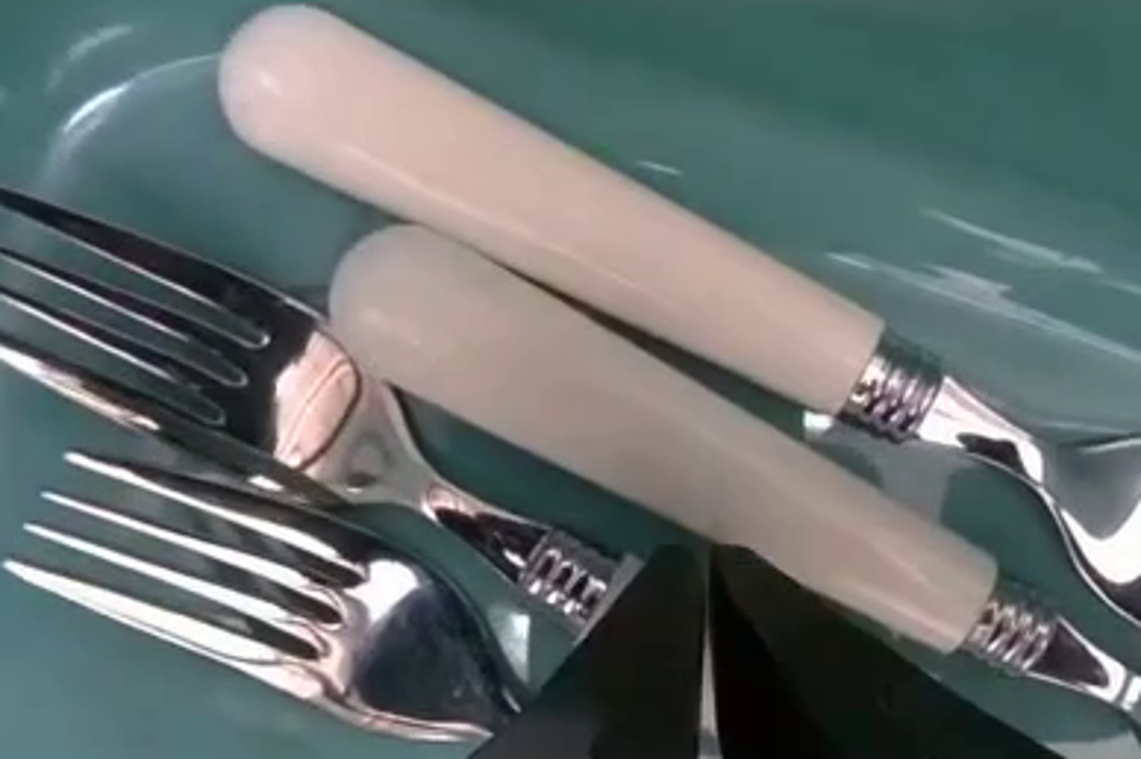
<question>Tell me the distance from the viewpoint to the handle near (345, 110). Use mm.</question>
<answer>The handle near (345, 110) sits about 120 mm away.</answer>
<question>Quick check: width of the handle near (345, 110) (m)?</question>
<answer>Looks like 0.017 m.</answer>
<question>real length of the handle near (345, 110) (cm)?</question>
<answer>I make the handle near (345, 110) about 9.1 cm.</answer>
